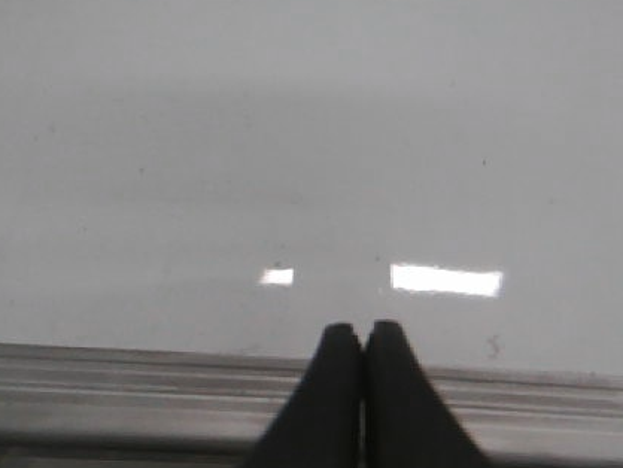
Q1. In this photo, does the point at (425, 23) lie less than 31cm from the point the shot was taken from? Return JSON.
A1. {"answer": true}

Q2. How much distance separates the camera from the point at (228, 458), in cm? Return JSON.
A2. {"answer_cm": 16.4}

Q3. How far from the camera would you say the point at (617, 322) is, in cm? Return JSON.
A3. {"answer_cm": 16.1}

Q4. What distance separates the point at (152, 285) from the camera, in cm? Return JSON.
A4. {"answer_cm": 16.5}

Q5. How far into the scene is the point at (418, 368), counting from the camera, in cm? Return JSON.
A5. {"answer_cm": 9.7}

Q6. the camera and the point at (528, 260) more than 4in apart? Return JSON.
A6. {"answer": true}

